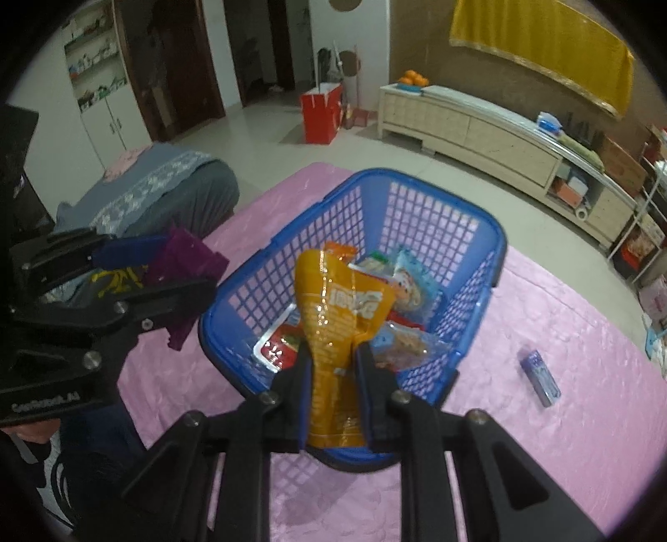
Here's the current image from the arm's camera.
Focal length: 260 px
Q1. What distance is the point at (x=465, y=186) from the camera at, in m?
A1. Looks like 1.132 meters.

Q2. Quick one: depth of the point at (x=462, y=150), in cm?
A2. 116.2 centimeters.

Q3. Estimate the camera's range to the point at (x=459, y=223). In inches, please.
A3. About 9.5 inches.

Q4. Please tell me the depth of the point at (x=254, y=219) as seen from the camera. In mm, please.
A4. Close to 404 millimeters.

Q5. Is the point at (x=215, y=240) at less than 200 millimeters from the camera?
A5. No

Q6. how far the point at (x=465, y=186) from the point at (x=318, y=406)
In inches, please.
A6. About 53.5 inches, straight-line.

